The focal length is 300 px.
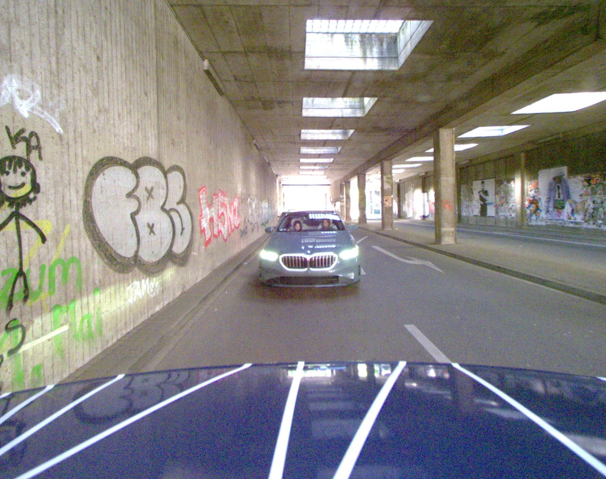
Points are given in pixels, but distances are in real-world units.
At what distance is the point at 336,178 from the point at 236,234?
24822mm

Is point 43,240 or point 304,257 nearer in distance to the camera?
point 43,240

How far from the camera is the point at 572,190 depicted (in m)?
14.6

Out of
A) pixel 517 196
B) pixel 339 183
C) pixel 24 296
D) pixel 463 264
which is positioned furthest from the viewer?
pixel 339 183

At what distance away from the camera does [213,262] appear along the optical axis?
24.5 ft

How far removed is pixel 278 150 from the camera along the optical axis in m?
16.6

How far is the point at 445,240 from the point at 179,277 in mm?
8896

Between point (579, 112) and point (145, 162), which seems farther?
point (579, 112)

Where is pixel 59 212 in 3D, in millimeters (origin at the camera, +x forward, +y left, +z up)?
(2670, 2193, 242)

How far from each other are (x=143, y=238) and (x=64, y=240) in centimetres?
138

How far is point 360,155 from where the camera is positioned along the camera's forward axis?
18239 millimetres

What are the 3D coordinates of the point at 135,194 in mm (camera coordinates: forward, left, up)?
(3866, 2194, 587)

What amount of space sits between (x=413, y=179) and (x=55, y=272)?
3518cm

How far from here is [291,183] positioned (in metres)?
43.6

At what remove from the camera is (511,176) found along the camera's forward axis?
61.2ft

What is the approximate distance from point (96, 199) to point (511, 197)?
22.0m

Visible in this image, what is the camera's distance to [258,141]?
14259 mm

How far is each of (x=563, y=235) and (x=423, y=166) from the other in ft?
41.3

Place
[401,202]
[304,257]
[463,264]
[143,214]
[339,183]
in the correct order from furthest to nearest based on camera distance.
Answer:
[401,202] → [339,183] → [463,264] → [304,257] → [143,214]

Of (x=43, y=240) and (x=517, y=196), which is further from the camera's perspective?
(x=517, y=196)

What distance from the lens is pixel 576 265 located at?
25.5 feet

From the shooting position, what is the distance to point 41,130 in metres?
2.43

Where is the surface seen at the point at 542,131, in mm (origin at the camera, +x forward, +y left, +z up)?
(13342, -10897, 4953)
